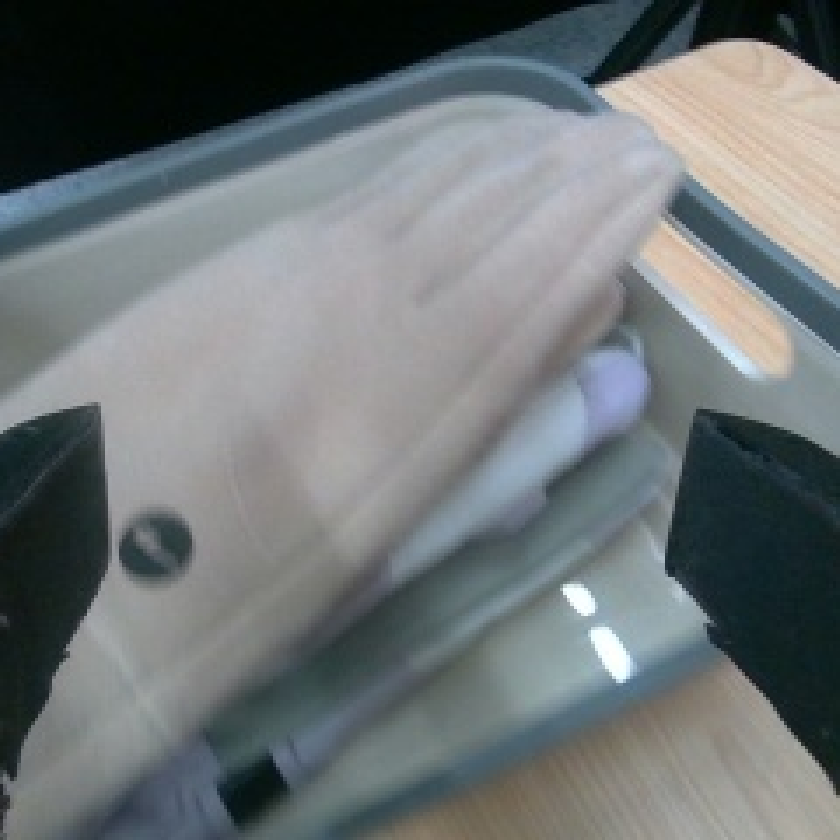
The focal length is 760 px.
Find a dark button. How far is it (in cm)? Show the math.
Location: (155, 540)
Edge pixels: (155, 512), (155, 579)
Size in the image = 579 − 512 = 67 px
True size ≈ 1.3 cm
Distance from the camera = focal length × true size / size in the image = 760 × 1.3 / 67 = 14.7 cm
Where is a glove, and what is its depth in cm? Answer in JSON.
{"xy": [309, 404], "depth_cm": 16.6}
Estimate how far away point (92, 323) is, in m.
0.258
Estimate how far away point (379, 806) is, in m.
0.129
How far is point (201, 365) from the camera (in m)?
0.173
